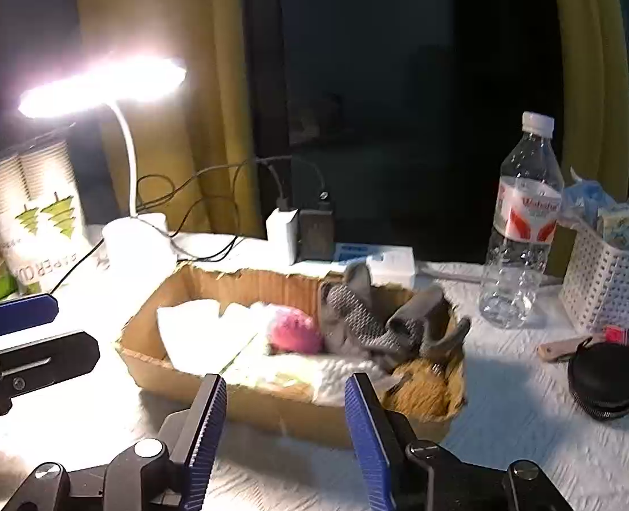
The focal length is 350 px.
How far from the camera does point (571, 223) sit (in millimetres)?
387

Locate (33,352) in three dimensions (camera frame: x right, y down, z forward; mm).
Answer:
(-105, 34, 97)

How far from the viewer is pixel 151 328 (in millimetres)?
294

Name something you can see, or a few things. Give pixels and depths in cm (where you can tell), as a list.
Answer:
- shallow cardboard box [279, 414]: 21.7 cm
- pink plush [293, 333]: 27.1 cm
- water bottle [521, 242]

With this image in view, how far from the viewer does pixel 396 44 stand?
665 mm

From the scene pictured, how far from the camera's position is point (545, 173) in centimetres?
27.3

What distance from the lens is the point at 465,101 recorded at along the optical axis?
70.3 centimetres

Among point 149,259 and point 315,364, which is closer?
point 315,364

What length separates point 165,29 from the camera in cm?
44.8

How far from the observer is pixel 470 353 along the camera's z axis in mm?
317

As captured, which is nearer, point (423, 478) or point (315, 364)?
point (423, 478)

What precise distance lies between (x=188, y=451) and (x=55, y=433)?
0.270m

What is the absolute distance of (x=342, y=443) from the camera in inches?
8.97

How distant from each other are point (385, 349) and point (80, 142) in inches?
25.39

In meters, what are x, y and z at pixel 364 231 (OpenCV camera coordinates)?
(0.126, -0.060, 0.881)

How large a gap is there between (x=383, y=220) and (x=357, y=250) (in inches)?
17.01

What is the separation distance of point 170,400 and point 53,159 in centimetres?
35.0

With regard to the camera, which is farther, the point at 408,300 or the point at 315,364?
the point at 408,300
